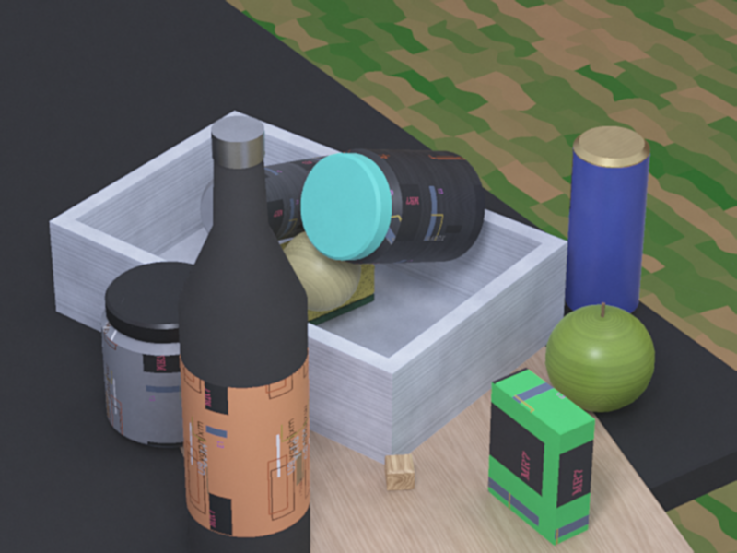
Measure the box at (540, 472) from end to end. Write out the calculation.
Physical span ≈ 9.7 cm
Edges: (538, 532), (544, 381)
Apparent span = √((544 - 538)² + (532 - 381)²) = 151 px
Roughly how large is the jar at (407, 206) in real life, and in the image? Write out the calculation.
Physical span ≈ 12.9 cm
Edges: (301, 206), (485, 206)
Apparent span = 485 - 301 = 184 px
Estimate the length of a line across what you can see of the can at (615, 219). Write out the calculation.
Physical span ≈ 5.2 cm
Edges: (569, 217), (644, 221)
Apparent span = √((644 - 569)² + (221 - 217)²) = 75 px
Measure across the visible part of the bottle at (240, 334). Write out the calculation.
Physical span ≈ 7.4 cm
Edges: (179, 336), (307, 333)
Apparent span = √((307 - 179)² + (336 - 333)²) = 128 px
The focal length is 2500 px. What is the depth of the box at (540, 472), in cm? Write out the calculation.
Distance = focal length · physical span / apparent span = 2500 · 9.7 / 151 = 160.6 cm
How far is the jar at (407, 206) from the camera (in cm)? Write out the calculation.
Distance = focal length · physical span / apparent span = 2500 · 12.9 / 184 = 175.3 cm
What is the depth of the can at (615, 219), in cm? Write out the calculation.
Distance = focal length · physical span / apparent span = 2500 · 5.2 / 75 = 173.3 cm
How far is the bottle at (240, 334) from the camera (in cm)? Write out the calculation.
Distance = focal length · physical span / apparent span = 2500 · 7.4 / 128 = 144.5 cm
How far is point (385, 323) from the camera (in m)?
1.77
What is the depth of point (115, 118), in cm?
201.9
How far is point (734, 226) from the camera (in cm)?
362.3
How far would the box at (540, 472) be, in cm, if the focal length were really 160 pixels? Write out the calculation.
Distance = focal length · physical span / apparent span = 160 · 9.7 / 151 = 10.3 cm
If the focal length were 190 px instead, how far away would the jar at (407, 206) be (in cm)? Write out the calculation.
Distance = focal length · physical span / apparent span = 190 · 12.9 / 184 = 13.3 cm
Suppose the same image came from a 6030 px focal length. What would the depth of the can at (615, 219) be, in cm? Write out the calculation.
Distance = focal length · physical span / apparent span = 6030 · 5.2 / 75 = 418.1 cm
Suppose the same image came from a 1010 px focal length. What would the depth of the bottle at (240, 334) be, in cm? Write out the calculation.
Distance = focal length · physical span / apparent span = 1010 · 7.4 / 128 = 58.4 cm
